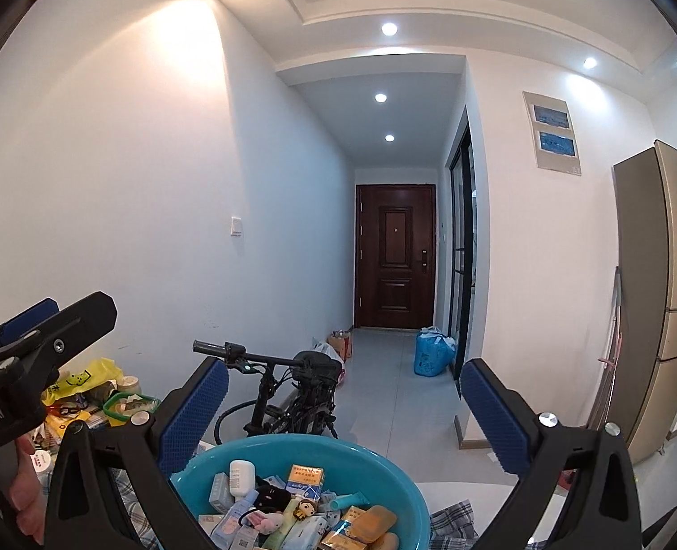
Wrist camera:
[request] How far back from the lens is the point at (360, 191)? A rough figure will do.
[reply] 405 centimetres
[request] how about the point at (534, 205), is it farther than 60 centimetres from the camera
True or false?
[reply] true
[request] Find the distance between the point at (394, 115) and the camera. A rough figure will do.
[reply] 226 centimetres
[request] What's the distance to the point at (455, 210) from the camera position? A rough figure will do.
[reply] 273 centimetres
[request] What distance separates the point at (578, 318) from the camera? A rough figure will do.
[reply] 109 centimetres
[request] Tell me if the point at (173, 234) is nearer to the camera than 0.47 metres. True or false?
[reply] false
